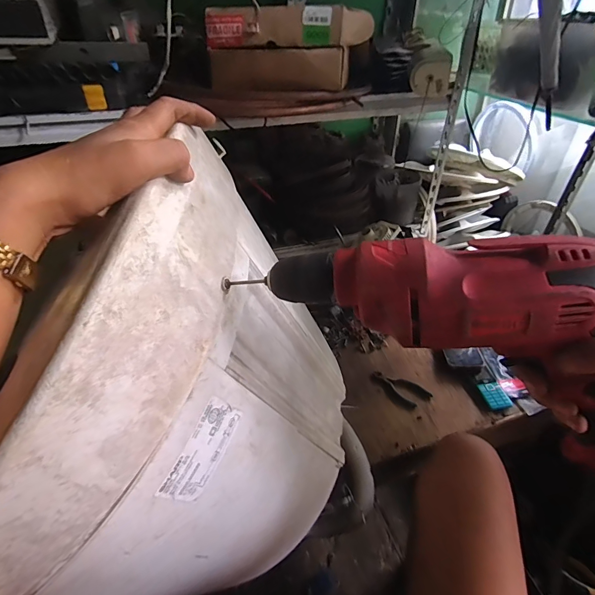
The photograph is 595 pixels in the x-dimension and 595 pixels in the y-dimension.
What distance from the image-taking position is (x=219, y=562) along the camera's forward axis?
1.304ft

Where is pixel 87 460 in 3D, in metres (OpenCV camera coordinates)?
(-0.118, 0.092, 0.211)

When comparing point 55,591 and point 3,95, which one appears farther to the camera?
point 3,95

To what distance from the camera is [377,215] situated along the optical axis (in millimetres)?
1217

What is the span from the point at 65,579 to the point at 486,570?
20.44 inches

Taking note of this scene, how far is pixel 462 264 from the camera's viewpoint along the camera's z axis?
9.36 inches

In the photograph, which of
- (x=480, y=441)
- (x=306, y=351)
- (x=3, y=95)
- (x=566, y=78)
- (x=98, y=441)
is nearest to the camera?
(x=98, y=441)

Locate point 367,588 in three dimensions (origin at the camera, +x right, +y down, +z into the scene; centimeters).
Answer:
(15.1, 62.7, 80.5)

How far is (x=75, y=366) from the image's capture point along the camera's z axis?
0.191 m

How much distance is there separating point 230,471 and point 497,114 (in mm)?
1674

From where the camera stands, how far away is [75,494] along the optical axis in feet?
0.696

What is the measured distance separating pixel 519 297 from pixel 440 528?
0.482 m

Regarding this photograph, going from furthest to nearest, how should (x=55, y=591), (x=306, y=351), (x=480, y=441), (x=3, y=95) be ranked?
(x=3, y=95) > (x=480, y=441) > (x=306, y=351) > (x=55, y=591)

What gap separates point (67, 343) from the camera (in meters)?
0.187

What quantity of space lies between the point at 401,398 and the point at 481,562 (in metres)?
0.310

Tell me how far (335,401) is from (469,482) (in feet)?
0.771

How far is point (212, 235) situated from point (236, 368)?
117 millimetres

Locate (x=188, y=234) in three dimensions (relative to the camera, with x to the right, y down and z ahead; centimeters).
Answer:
(-7.6, -4.4, 26.0)

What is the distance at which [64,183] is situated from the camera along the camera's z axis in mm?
201

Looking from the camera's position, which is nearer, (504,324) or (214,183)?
(504,324)

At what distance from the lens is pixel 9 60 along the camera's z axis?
69.3cm

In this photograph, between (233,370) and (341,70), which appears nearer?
(233,370)

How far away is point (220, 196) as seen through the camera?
12.63 inches
